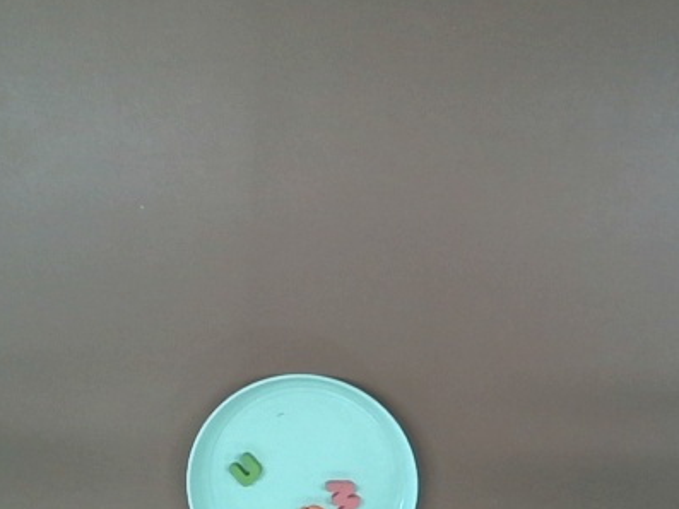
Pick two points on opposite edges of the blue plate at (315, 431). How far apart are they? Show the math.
Actual size ≈ 19.7 cm
Edges: (187, 484), (416, 484)
Size in the image = 416 − 187 = 229 px
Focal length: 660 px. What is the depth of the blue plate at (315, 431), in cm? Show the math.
Distance = focal length × actual size / size in the image = 660 × 19.7 / 229 = 56.8 cm
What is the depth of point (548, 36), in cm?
53.5
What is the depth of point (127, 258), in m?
0.566
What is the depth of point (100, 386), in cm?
58.2
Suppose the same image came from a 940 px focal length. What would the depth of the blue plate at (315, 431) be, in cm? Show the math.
Distance = focal length × actual size / size in the image = 940 × 19.7 / 229 = 80.9 cm
